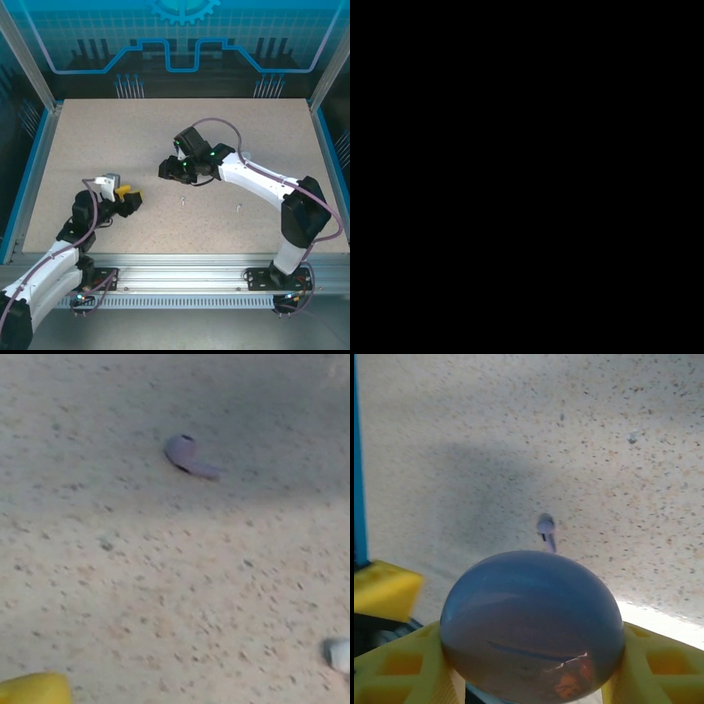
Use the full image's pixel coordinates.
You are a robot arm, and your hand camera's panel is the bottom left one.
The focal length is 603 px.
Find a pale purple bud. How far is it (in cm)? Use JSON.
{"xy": [190, 453], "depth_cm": 32.2}
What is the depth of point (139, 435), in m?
0.325
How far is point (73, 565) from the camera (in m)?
0.254
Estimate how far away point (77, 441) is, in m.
0.301
